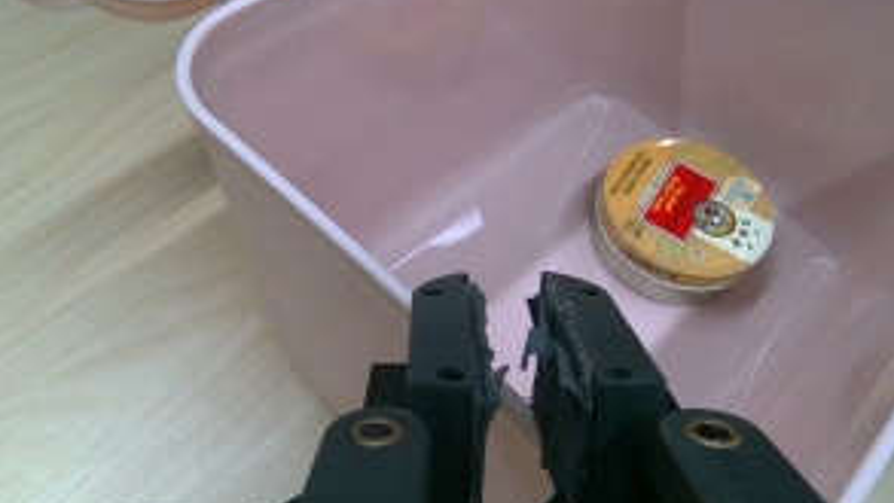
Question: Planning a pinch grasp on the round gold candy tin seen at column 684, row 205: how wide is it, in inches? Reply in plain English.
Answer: I'd put it at 2.8 inches.

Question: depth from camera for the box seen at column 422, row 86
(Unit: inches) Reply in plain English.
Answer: About 8.8 inches from the camera.

